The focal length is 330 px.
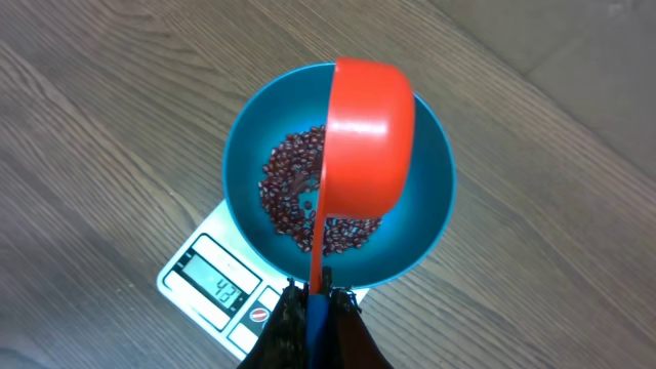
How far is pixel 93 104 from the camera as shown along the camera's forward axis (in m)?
0.328

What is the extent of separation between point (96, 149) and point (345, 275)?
0.871 ft

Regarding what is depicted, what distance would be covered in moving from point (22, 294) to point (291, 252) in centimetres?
23.5

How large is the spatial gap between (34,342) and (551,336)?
47.1 centimetres

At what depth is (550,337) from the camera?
1.078 feet

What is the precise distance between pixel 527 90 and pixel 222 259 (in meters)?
0.393

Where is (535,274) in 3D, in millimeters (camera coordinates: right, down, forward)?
(218, 95, 343)

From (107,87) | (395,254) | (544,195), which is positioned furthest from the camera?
(544,195)

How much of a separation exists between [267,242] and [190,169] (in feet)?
0.428

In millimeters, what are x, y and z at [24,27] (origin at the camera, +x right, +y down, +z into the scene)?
(-308, -159, 338)

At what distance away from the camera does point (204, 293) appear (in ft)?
0.932

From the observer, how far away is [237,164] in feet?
0.806

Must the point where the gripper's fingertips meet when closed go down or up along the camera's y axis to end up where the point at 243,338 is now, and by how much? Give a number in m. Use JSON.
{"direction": "down", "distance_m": 0.096}

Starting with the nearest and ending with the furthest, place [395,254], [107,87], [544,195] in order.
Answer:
[395,254], [107,87], [544,195]

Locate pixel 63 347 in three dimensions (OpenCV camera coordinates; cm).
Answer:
(-21.8, 13.7, 27.5)

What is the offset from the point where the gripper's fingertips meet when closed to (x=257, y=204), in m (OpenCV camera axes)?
(-0.054, -0.018, 0.171)

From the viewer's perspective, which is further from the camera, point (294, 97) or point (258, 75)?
point (258, 75)

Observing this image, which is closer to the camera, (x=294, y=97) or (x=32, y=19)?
(x=294, y=97)

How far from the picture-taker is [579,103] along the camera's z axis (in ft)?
1.274

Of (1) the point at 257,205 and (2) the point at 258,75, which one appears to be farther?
(2) the point at 258,75

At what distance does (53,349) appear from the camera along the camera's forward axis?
0.274 metres

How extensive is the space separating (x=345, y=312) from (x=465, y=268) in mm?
299

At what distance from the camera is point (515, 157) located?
1.225 feet

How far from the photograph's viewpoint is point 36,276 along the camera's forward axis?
0.285 meters

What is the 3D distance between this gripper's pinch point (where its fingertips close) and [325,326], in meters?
0.019

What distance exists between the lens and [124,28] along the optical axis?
0.352 m

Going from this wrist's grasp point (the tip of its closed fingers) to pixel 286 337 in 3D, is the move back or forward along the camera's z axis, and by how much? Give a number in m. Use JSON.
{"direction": "back", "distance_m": 0.031}
